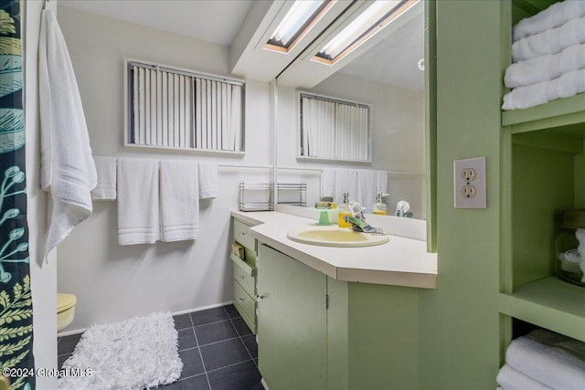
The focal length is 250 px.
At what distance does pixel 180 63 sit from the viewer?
210 cm

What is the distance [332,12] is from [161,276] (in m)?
2.25

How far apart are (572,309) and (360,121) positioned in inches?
49.2

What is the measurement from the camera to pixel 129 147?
1.92m

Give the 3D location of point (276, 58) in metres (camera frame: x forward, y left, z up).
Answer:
(1.96, 0.13, 1.08)

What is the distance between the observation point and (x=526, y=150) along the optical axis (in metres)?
0.57

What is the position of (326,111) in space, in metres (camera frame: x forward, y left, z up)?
(1.83, -0.25, 0.62)

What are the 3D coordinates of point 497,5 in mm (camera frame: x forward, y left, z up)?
(516, -429, 396)

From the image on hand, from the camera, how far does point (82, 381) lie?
1298 millimetres

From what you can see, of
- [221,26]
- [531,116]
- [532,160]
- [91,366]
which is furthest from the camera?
[221,26]

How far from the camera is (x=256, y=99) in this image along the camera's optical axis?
2.34 m

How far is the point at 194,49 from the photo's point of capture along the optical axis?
2150 millimetres

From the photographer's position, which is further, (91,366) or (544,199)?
(91,366)

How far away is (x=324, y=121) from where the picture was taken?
1857 mm

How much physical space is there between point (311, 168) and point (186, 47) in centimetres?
151

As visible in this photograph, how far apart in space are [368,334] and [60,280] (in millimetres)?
2160

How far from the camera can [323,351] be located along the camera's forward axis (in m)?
0.77

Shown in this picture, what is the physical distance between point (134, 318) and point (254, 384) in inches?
46.5

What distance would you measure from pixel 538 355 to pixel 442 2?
81cm

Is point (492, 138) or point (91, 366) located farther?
point (91, 366)

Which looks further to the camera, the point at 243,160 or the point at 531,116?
the point at 243,160

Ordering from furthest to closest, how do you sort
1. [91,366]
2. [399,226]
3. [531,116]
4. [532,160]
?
[91,366], [399,226], [532,160], [531,116]

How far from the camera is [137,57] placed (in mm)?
1963
